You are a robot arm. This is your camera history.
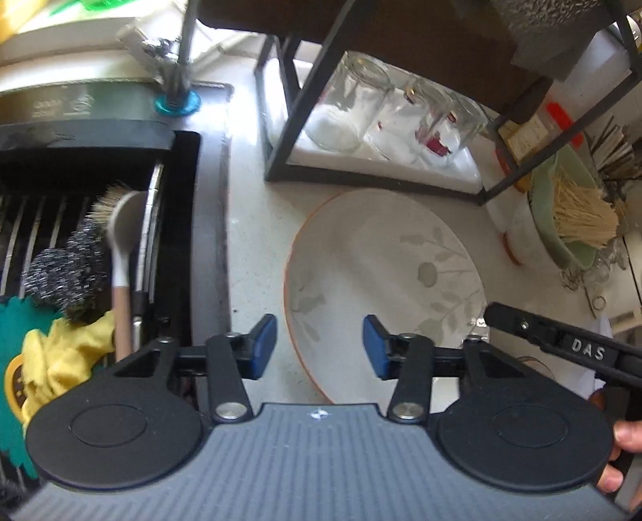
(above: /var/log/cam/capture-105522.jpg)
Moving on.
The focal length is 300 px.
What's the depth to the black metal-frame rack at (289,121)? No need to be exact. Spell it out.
Eighteen centimetres
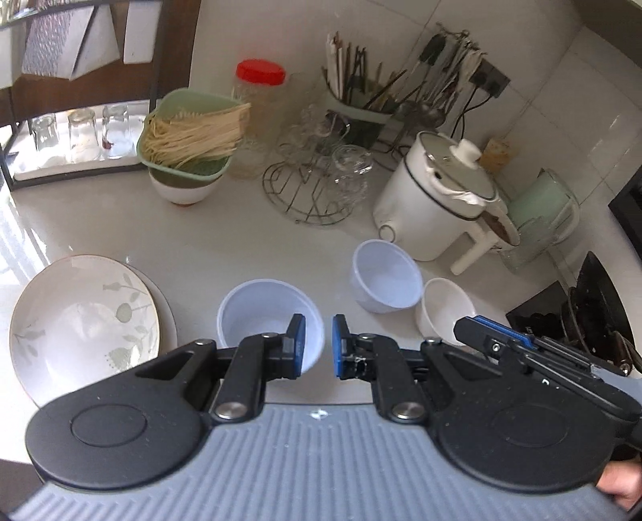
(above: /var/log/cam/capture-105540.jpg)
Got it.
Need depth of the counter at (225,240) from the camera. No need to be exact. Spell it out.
Forty-two centimetres
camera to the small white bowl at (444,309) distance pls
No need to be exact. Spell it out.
Forty-eight centimetres
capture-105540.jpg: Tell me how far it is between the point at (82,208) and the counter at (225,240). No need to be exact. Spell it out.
Twenty-four centimetres
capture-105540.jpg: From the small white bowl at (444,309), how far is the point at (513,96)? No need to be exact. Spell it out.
Eighty-five centimetres
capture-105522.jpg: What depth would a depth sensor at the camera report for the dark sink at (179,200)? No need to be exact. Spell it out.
Twenty-two centimetres
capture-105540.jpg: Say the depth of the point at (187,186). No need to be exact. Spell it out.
Thirty-six centimetres
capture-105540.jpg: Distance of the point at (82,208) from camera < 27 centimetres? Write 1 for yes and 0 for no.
0
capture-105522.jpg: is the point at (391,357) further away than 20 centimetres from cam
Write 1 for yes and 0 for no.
0
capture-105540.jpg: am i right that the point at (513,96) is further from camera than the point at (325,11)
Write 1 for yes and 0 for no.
1
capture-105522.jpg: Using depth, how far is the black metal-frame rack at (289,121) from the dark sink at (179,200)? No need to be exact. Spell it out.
Eleven centimetres
